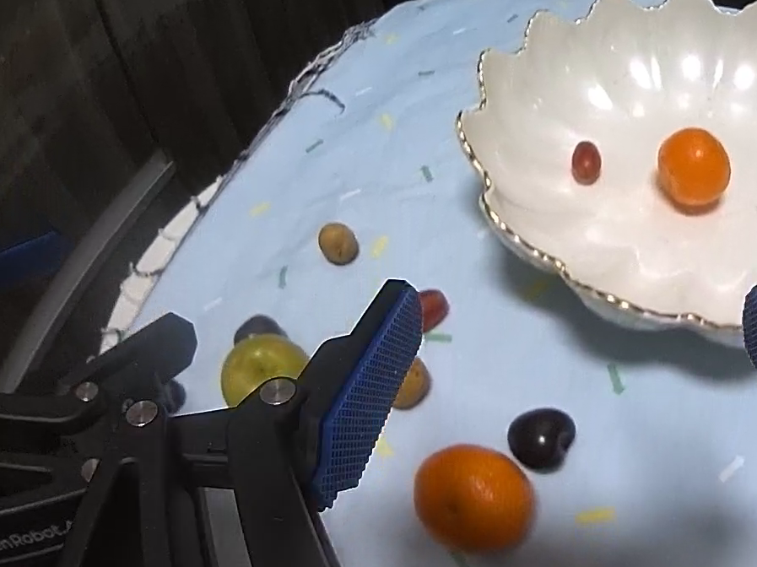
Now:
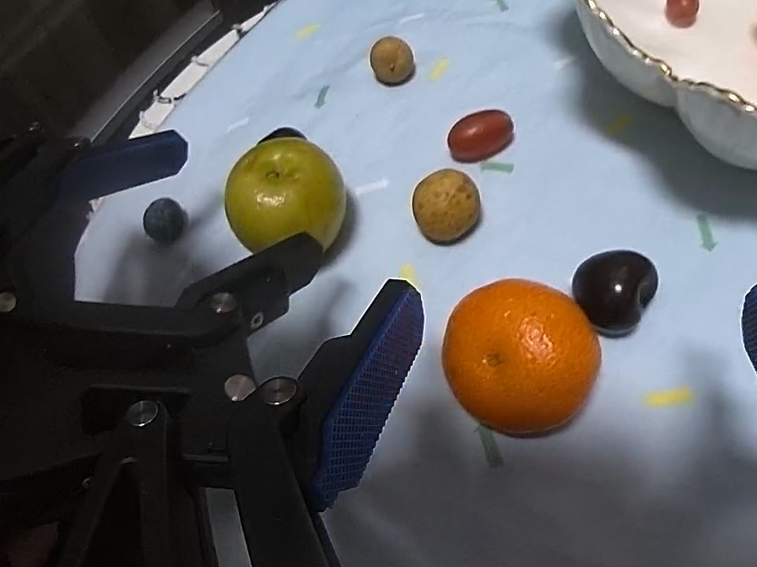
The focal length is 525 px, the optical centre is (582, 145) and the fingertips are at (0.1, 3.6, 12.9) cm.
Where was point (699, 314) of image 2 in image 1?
[613, 448]
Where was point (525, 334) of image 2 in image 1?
[472, 488]
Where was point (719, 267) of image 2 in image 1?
[628, 408]
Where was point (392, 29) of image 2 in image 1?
[334, 208]
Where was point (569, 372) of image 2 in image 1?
[509, 514]
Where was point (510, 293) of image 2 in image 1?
[457, 457]
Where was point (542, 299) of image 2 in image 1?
[481, 461]
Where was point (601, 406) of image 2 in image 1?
[543, 526]
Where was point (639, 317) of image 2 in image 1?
[562, 459]
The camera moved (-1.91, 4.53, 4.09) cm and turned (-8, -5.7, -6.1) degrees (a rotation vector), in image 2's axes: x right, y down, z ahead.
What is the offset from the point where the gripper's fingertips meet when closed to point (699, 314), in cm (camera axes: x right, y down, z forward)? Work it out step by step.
Match in image 1: (613, 448)
Lens distortion: too large to triangulate
Depth by eye ≈ 17.4 cm
Right of the camera ≈ 4.1 cm
Down from the camera ≈ 5.9 cm
From the fingertips = (right, down, depth) - fingertips = (4.1, 5.9, 17.4) - (0.1, 3.6, 12.9) = (4.0, 2.3, 4.5) cm
Between the fingers? no
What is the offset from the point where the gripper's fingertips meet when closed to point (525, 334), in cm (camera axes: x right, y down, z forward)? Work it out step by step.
Match in image 1: (472, 488)
Lens distortion: too large to triangulate
Depth by eye ≈ 13.2 cm
Right of the camera ≈ -1.5 cm
Down from the camera ≈ 5.0 cm
From the fingertips = (right, down, depth) - fingertips = (-1.5, 5.0, 13.2) - (0.1, 3.6, 12.9) = (-1.6, 1.4, 0.3) cm
Between the fingers? maybe
